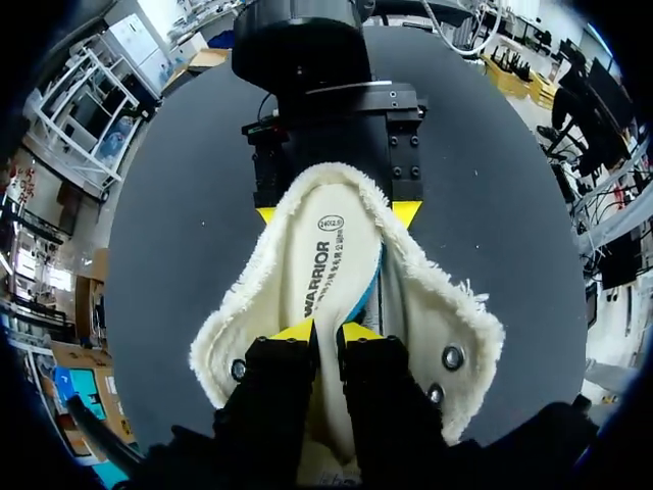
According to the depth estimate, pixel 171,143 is 26 cm from the camera.
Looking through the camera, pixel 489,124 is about 18 cm away.
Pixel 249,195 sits 19 cm from the camera.
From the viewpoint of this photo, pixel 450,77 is 21 cm away.
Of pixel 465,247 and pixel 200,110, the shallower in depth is pixel 465,247.
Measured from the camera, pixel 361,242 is 12 cm away.
